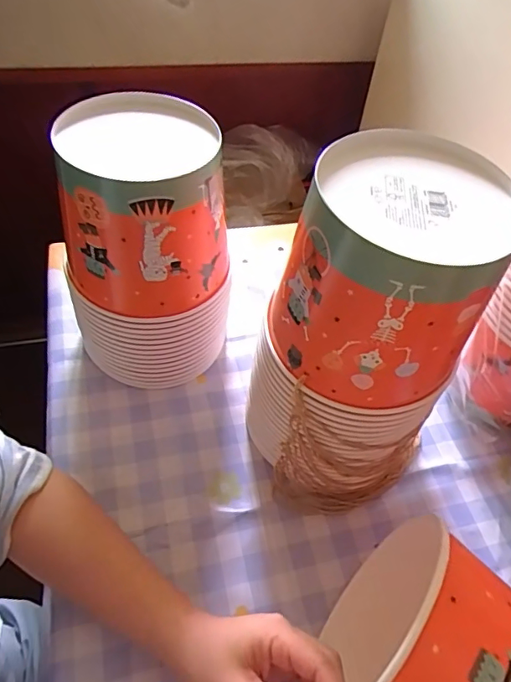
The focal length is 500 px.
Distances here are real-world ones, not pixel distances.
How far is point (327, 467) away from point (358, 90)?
0.888 meters

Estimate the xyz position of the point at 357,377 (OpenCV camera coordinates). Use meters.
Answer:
(0.069, 0.025, 0.338)

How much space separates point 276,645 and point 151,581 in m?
0.105

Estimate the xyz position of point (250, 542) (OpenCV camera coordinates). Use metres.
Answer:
(-0.004, 0.180, 0.445)

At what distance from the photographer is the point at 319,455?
16.71 inches

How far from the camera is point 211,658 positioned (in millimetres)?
316

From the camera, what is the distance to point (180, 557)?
430mm

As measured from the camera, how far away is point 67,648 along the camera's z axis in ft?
1.260

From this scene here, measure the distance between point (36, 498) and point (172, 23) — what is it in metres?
0.806

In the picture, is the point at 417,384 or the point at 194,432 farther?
the point at 194,432

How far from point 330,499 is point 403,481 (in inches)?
3.11

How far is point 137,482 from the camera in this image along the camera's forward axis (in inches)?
18.42

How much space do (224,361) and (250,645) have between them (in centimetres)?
30.0

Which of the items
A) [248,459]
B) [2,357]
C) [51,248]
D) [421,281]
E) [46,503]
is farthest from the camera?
[2,357]

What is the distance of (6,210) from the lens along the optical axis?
3.455 feet

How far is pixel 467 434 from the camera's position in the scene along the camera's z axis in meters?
0.533

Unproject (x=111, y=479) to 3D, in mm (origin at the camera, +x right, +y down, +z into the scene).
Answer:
(-135, 130, 467)

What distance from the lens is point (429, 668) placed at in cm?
26.6

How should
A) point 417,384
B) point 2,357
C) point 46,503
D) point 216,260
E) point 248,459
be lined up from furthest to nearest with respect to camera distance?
1. point 2,357
2. point 248,459
3. point 216,260
4. point 46,503
5. point 417,384

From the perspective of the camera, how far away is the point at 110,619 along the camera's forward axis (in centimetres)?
36.0

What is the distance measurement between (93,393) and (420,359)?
1.128 ft

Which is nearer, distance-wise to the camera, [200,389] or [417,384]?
[417,384]

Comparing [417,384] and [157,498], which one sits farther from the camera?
[157,498]
